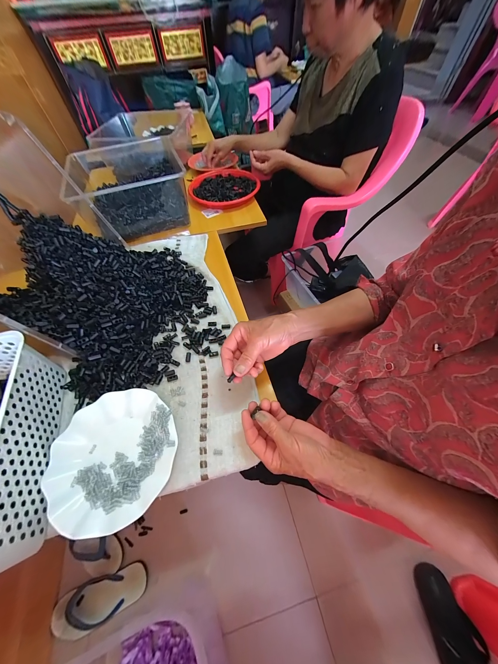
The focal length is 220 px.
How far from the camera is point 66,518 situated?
0.284 m

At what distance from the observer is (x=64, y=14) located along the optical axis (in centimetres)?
123.9

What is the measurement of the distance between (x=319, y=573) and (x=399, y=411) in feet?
2.150

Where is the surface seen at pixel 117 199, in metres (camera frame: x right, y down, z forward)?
(-0.418, -0.423, 0.689)

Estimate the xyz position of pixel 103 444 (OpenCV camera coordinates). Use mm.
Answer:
(-232, 179, 344)

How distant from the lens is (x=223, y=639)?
53.8 centimetres

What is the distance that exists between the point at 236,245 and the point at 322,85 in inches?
21.44

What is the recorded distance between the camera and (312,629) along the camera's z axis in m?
0.547

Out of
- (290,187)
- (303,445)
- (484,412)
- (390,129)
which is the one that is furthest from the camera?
(290,187)

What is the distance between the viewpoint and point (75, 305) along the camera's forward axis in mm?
406

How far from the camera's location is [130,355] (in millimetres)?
407

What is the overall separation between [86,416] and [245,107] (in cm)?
185.7

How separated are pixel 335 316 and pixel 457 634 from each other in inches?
32.46

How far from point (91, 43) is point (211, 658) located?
2.596m

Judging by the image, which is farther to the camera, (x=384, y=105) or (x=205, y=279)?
(x=384, y=105)

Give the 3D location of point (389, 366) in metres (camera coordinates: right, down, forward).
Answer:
(0.197, 0.048, 0.302)

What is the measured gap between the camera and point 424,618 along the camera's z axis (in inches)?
21.41

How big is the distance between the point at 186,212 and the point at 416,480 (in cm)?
75.1

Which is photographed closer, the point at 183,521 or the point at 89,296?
the point at 89,296

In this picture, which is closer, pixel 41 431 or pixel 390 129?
pixel 41 431

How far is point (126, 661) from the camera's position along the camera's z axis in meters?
0.516

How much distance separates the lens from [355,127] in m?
0.642

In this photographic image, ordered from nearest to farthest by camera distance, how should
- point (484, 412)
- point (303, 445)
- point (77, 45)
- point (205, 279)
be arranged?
point (484, 412) → point (303, 445) → point (205, 279) → point (77, 45)
